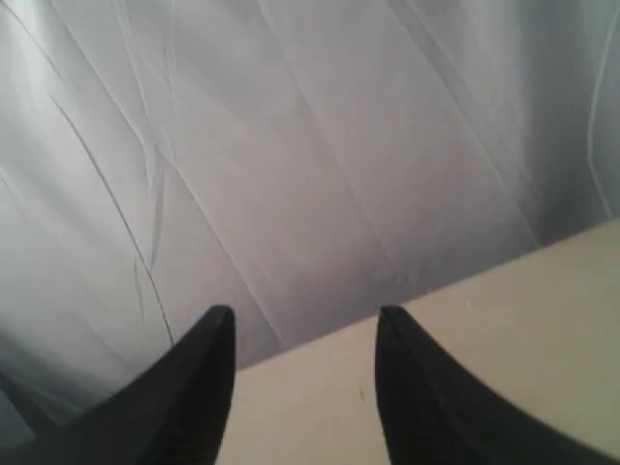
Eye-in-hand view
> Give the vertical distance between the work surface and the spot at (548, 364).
The spot at (548, 364) is 0.0 cm above the work surface.
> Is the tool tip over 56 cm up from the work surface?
Nope
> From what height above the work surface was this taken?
The lens's height over the work surface is 30.1 cm.
